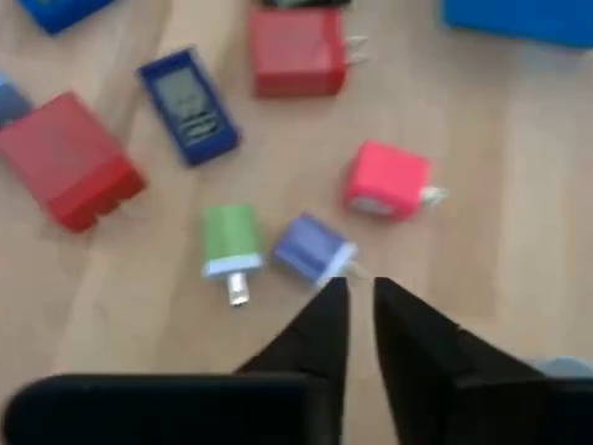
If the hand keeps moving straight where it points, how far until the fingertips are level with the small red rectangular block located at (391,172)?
About 12.3 centimetres, forward only.
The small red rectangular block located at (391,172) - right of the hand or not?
yep
